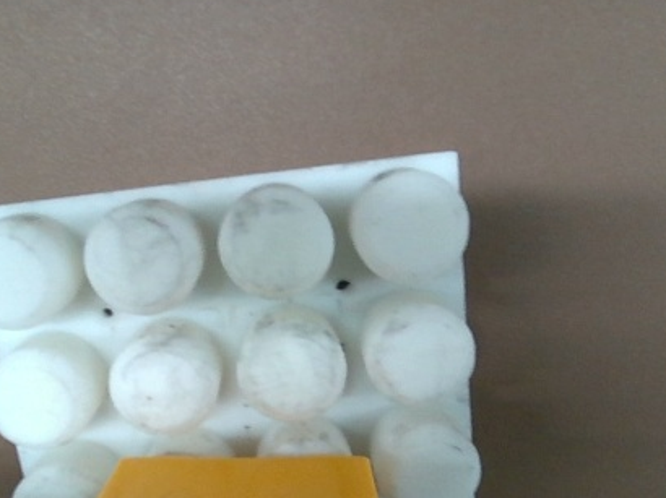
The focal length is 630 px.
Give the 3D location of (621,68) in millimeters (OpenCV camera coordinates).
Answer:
(73, -46, 170)

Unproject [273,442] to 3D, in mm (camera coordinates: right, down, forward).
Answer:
(-16, 52, 165)

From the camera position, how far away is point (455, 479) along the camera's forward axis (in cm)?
16.3

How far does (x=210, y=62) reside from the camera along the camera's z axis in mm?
161

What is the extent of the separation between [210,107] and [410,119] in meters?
0.052

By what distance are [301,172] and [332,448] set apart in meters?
0.073

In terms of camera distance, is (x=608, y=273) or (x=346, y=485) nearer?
(x=346, y=485)

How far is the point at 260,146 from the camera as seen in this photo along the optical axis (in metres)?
0.166

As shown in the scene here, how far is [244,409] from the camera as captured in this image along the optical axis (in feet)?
0.561

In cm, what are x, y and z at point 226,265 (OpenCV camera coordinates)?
(-2.5, 0.4, 14.8)

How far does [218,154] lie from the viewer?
165mm

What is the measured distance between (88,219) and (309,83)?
0.221 feet

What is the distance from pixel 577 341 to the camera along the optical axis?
0.601 feet

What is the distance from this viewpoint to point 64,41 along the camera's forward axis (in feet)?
0.513

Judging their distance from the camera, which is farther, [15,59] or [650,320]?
[650,320]

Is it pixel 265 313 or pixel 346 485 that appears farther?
pixel 265 313

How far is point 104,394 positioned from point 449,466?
93 mm

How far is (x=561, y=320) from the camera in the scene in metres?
0.182

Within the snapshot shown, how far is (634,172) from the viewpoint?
176 mm
